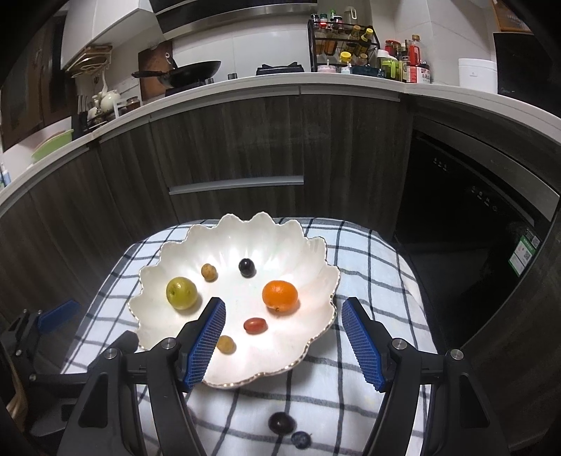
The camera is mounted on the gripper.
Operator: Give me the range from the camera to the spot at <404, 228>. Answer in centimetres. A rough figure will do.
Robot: 78 centimetres.
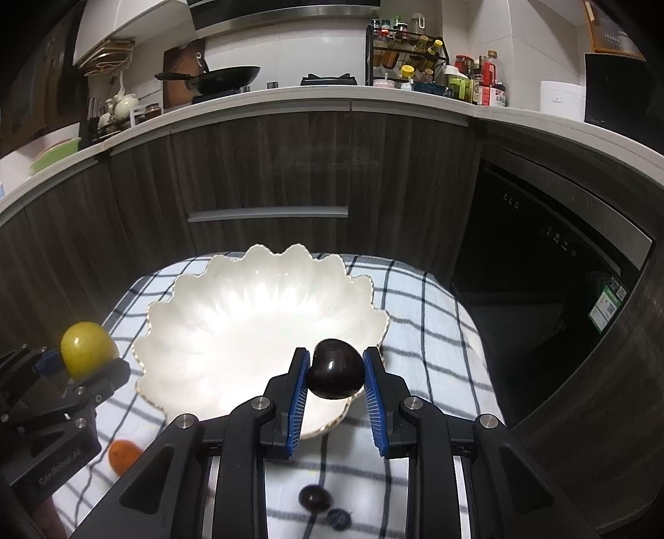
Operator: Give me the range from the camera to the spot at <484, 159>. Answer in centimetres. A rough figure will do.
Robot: 60 centimetres.
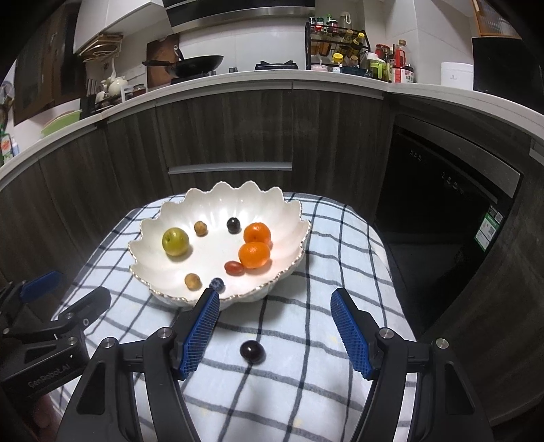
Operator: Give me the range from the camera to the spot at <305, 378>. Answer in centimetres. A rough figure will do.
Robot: 19 centimetres.
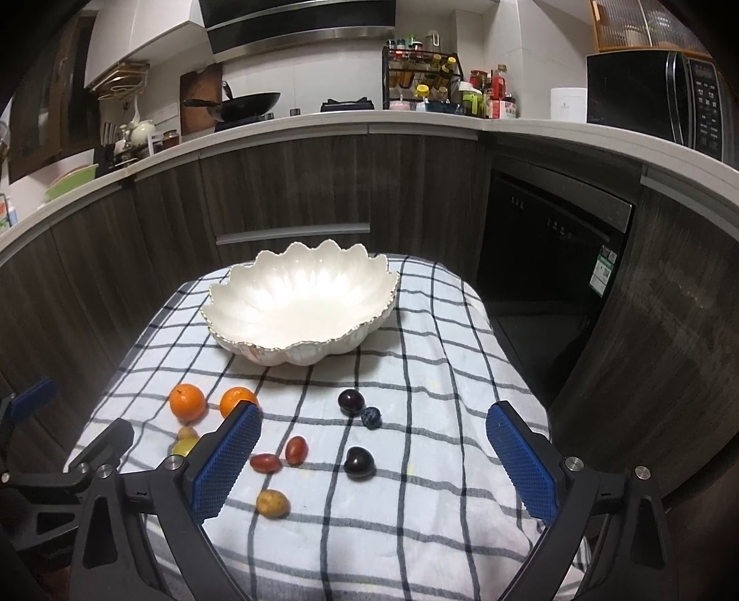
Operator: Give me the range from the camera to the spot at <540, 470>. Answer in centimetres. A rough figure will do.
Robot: 7 centimetres.
